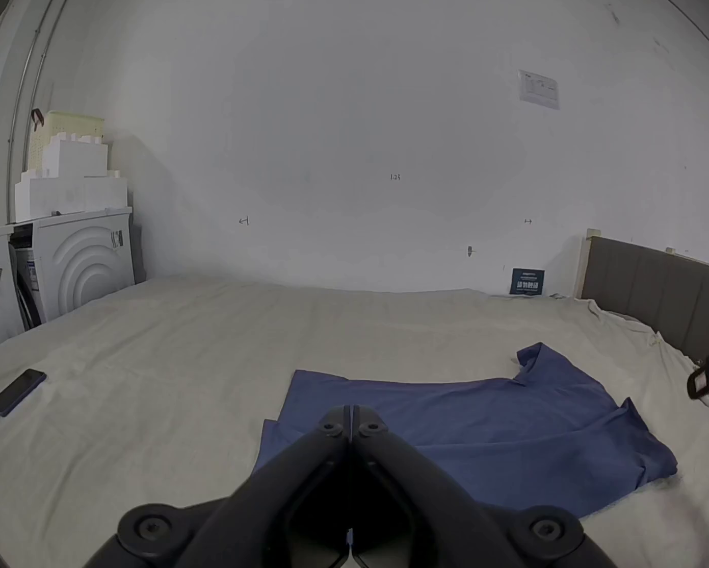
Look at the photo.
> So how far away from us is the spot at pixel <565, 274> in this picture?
about 115.9 centimeters
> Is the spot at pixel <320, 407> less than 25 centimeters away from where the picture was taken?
no
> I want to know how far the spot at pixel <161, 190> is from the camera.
about 117.5 centimeters
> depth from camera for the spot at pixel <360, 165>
about 111.1 centimeters
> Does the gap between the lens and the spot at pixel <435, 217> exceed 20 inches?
yes
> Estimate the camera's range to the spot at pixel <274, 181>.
about 114.6 centimeters
